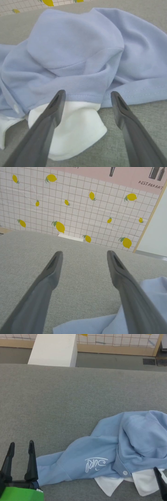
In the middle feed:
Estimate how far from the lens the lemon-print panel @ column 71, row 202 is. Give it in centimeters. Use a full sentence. From the viewpoint of this photo, the lemon-print panel @ column 71, row 202 is 84.7 centimeters away.
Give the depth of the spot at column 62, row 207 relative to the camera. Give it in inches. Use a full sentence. In this image, the depth of the spot at column 62, row 207 is roughly 34.5 inches.
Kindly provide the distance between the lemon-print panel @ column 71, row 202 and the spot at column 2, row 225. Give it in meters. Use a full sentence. The segment joining the lemon-print panel @ column 71, row 202 and the spot at column 2, row 225 has a length of 0.696 meters.
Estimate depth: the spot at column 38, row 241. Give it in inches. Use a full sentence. Measured from the camera, the spot at column 38, row 241 is 15.8 inches away.
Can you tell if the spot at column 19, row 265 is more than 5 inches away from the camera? yes
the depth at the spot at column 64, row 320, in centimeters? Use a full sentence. The spot at column 64, row 320 has a depth from the camera of 19.6 centimeters.
